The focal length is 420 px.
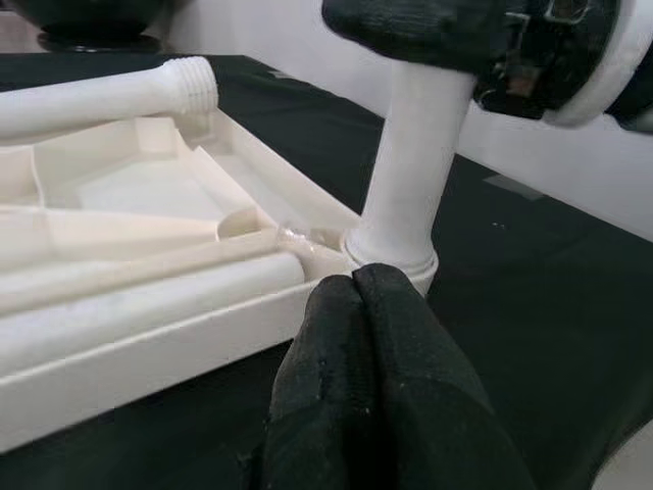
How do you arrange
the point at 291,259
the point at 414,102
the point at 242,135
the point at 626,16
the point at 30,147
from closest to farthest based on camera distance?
the point at 626,16
the point at 414,102
the point at 291,259
the point at 30,147
the point at 242,135

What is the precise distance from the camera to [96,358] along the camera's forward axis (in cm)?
16.1

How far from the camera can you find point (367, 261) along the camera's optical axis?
21.4 centimetres

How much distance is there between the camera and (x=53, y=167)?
301 millimetres

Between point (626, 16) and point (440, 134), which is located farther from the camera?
point (440, 134)

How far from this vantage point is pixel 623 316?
0.950 ft

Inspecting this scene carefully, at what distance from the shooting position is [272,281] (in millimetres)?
219

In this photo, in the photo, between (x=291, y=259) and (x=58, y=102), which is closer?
(x=291, y=259)

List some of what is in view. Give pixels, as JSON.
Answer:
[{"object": "socket", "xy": [393, 256]}]

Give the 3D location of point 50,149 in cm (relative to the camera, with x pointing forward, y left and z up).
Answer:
(30.0, 20.3, 7.4)

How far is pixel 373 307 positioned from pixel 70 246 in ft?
0.741

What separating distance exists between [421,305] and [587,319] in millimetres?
261

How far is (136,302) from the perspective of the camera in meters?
0.189

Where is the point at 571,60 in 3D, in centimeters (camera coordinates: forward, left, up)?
(15.2, -8.8, 7.0)

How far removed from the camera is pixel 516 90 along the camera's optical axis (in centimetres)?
16.8

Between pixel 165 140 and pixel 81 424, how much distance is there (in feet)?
0.832

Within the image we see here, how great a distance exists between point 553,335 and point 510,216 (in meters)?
0.159

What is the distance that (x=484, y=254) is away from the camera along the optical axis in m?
0.335
